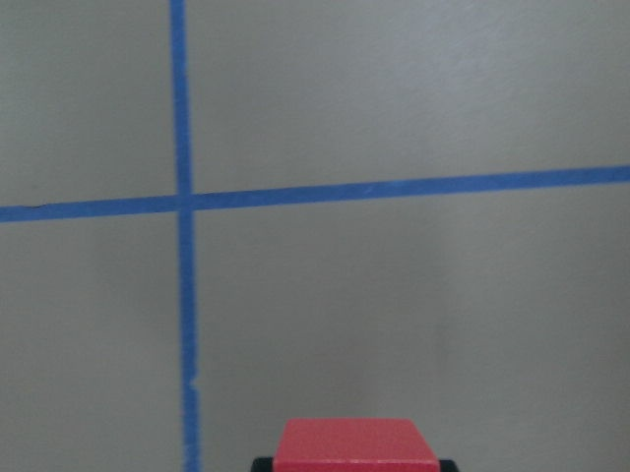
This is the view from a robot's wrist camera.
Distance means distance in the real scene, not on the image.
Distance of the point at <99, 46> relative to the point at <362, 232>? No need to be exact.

21 centimeters

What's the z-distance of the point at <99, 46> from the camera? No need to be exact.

29 centimeters

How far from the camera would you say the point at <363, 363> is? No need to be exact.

25 centimeters

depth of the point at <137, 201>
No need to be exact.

27 centimeters

